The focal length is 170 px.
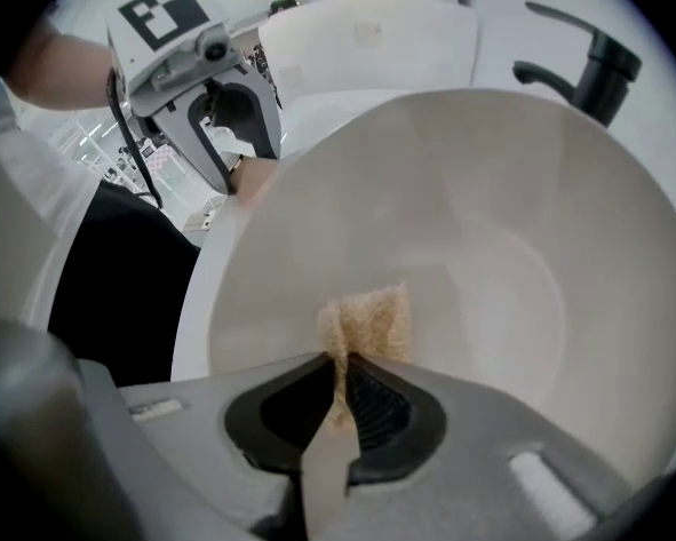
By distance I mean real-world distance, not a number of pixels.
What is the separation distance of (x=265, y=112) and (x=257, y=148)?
3.7 centimetres

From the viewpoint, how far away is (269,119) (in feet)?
0.424

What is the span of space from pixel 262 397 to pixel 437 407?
62mm

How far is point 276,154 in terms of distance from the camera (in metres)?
0.145

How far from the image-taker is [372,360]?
97 millimetres

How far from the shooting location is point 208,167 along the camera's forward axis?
112 mm

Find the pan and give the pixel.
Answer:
(491, 259)

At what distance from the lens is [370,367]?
0.087m

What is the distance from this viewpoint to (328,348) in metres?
0.104

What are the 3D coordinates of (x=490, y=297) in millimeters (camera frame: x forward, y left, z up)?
(110, -121, -23)

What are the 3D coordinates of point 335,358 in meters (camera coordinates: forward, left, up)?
(0.102, 0.002, -0.055)

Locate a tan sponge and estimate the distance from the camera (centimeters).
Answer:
(368, 323), 10.9 centimeters

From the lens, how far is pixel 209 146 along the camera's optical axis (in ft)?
0.349

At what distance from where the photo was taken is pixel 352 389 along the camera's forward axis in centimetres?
9.8
